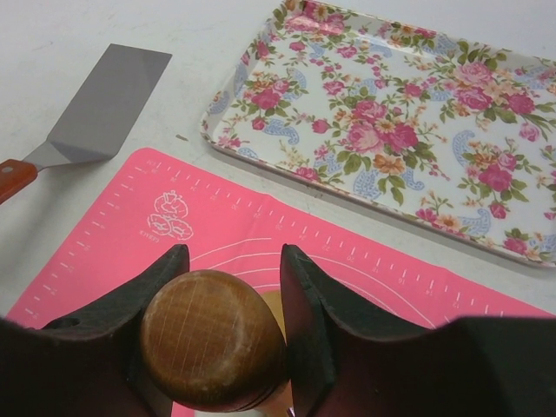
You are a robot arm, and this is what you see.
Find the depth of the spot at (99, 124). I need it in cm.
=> 33.0
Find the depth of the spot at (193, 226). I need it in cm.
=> 28.7
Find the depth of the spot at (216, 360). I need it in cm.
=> 7.4
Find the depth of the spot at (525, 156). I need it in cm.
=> 33.1
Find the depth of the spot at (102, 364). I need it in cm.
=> 5.0
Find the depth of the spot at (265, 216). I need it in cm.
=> 29.4
